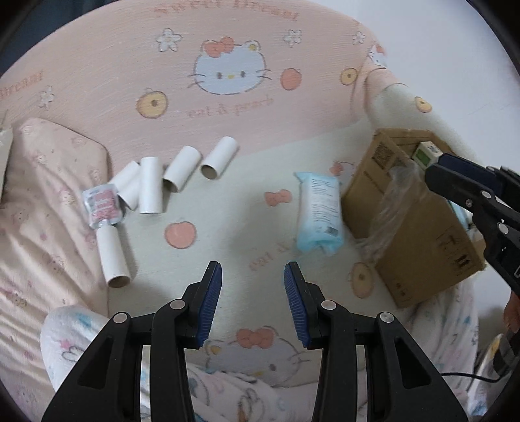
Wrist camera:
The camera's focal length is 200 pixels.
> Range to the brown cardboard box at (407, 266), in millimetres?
240
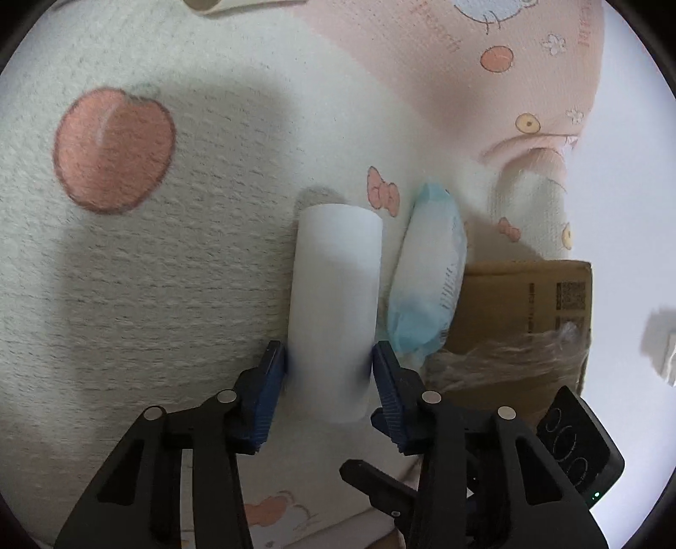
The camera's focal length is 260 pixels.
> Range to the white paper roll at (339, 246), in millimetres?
110
